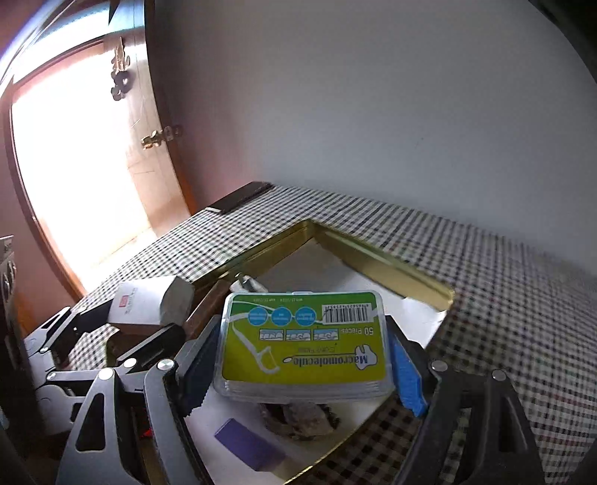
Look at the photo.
Measured from the camera, the spot at pixel 250,68 is 41 cm away.
Along the camera's viewing axis, the spot at pixel 327,424 is 11 cm out.
The spot at pixel 263,263 lies at a distance from the spot at pixel 442,379 of about 21 cm.
Of the spot at pixel 365,187 and the spot at pixel 339,355, the one sitting further away is the spot at pixel 365,187.
The vector from the spot at pixel 365,187 to the spot at pixel 250,68 has a length of 41 cm.
